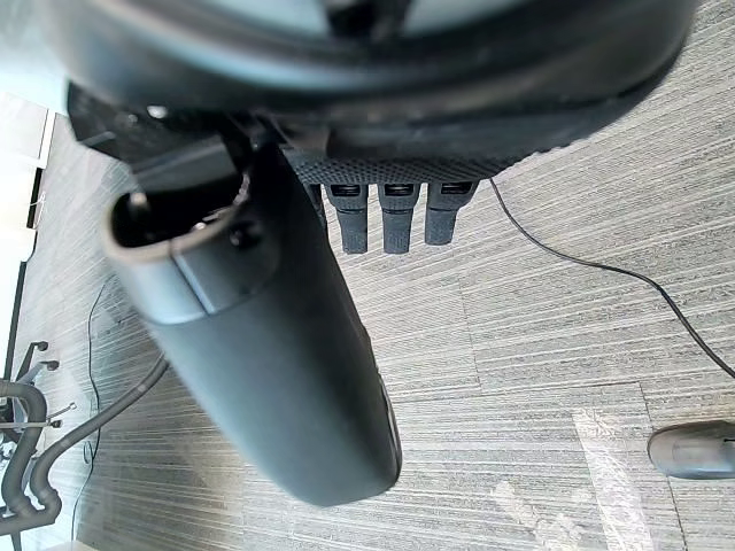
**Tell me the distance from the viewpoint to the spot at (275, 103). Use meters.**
Depth: 0.045 metres.

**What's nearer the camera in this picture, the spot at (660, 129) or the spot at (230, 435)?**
Pretty sure it's the spot at (230, 435).

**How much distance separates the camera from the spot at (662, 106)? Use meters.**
The camera is 0.560 metres from the spot at (662, 106).

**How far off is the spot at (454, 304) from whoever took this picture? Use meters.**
0.711 metres or so.

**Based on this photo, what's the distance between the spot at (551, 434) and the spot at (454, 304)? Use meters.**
That's roughly 0.279 metres.

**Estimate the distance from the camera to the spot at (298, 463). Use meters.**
Roughly 0.063 metres.

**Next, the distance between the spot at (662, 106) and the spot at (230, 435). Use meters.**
About 0.772 metres.

